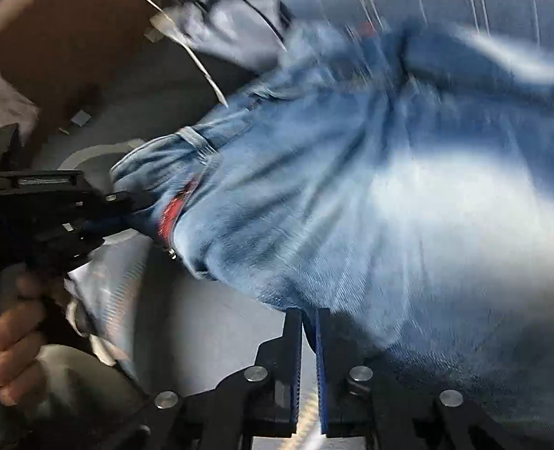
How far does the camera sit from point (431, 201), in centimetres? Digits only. 13.3
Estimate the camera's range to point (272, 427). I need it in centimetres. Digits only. 6.3
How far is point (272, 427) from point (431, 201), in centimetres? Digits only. 12.5
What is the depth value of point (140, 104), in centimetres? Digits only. 34.5
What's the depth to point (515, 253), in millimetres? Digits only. 99
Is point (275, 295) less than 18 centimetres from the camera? yes
